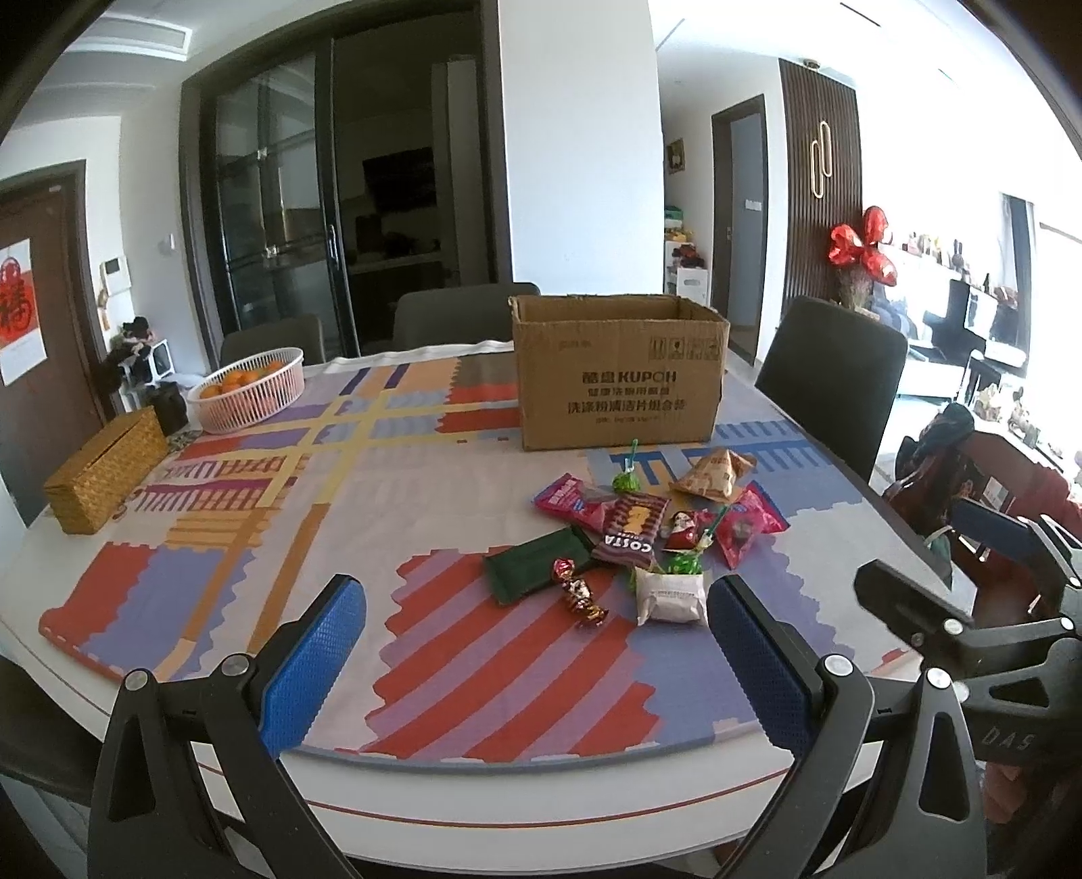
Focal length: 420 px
Question: Where in 3D space is the dark green pouch, relative to the camera? Use the camera axes x right, y down, z forward and give the answer in millimetres.
Answer: (-15, 86, 312)

